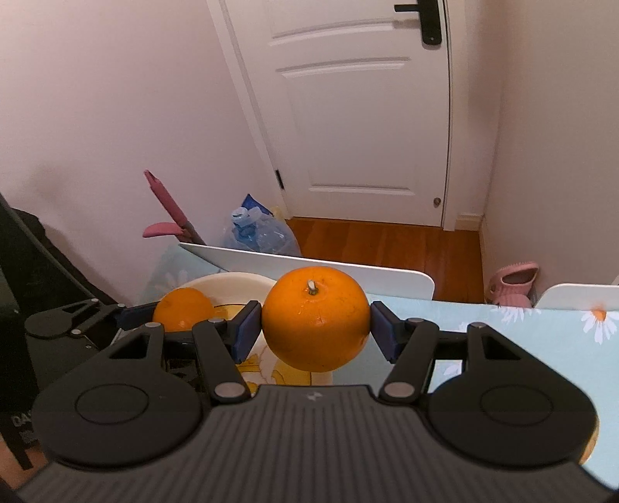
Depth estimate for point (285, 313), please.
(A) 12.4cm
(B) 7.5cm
(A) 12.4cm
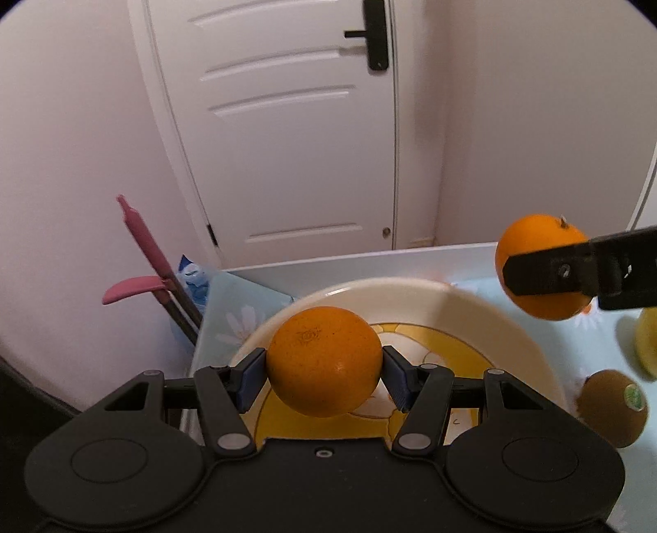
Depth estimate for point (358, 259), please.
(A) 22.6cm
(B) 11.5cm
(A) 22.6cm
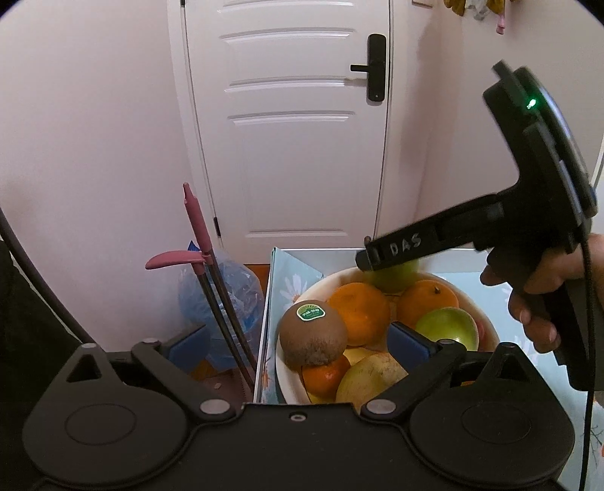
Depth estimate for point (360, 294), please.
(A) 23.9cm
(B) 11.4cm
(A) 23.9cm
